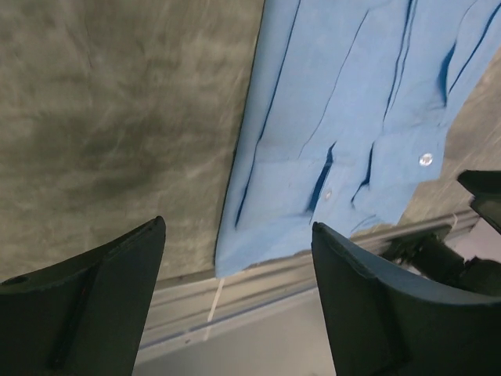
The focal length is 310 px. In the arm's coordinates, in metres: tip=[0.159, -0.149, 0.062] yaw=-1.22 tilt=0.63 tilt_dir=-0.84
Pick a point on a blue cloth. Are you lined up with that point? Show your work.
Blue cloth: at (362, 84)
Going straight down, the gripper lands at: (190, 172)
Error right in the picture ≈ 0.128 m
Error up in the picture ≈ 0.034 m
Picture right, in the arm's axes = (cos(yaw), sin(yaw)) = (cos(-1.22), sin(-1.22)) = (0.344, -0.939)
Picture up, in the arm's axes = (-sin(yaw), cos(yaw)) = (0.939, 0.344)
Move = error right * picture right + error up * picture up = 0.128 * (0.344, -0.939) + 0.034 * (0.939, 0.344) = (0.076, -0.108) m
New position = tip + move = (0.159, -0.149) + (0.076, -0.108) = (0.235, -0.257) m
Length of the move = sqrt(0.076^2 + (-0.108)^2) = 0.132 m
Lined up (within 0.02 m)? 0.132 >= 0.02, so no
